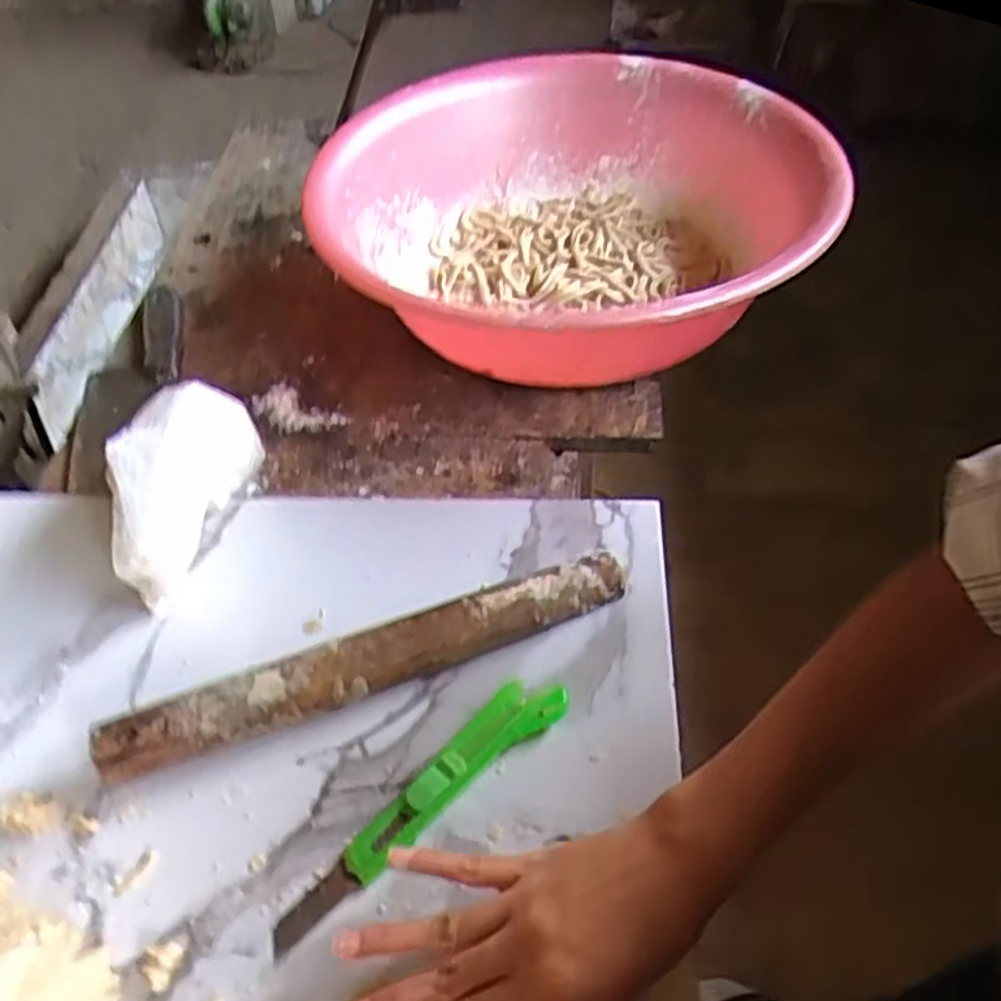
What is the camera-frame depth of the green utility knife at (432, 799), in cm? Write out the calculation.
Edges: (272, 933), (558, 684)
True size across the line of sight ~ 19.9 cm
Apparent size = sqrt((558 - 272)**2 + (933 - 684)**2) = 379 px
Focal length ~ 850 px
Depth = focal length * true size / apparent size = 850 * 19.9 / 379 = 44.6 cm
